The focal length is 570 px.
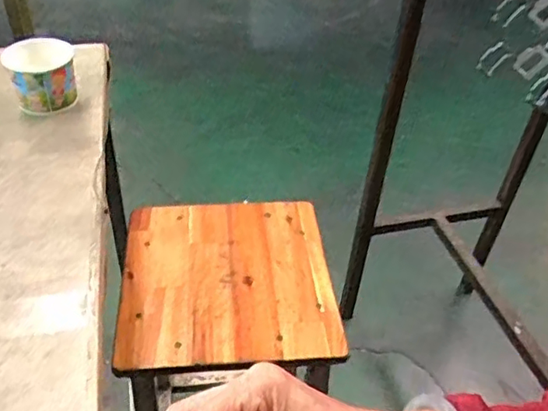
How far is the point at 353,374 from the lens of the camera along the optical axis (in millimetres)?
1479

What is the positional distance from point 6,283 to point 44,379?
0.121m

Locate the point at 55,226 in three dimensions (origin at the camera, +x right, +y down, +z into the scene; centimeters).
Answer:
(-24.4, 2.4, 63.9)

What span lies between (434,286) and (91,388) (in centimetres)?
119.9

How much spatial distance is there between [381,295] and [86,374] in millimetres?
1136

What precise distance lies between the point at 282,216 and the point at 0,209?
1.339ft

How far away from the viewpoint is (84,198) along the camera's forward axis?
0.671 metres

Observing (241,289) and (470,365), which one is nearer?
(241,289)

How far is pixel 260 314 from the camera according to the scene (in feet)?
2.493

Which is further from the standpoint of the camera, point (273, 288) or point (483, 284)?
point (483, 284)

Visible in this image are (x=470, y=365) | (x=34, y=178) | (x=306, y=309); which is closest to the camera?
(x=34, y=178)

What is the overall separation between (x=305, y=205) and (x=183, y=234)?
8.14 inches

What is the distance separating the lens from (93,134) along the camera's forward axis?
2.499 ft

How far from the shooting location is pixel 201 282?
79.7cm

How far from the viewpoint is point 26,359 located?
515 millimetres

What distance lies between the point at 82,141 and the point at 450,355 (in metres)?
1.139

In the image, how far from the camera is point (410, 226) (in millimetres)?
1375

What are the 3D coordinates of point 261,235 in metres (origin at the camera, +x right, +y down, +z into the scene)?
(-0.019, 0.045, 0.869)

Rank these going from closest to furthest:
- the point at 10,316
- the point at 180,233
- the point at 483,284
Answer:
the point at 10,316 → the point at 180,233 → the point at 483,284

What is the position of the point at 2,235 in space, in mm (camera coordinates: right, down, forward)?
(-295, 33, 622)

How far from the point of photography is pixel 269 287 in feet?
2.621

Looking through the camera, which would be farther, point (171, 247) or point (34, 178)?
point (171, 247)

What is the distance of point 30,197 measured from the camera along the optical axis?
2.201 feet
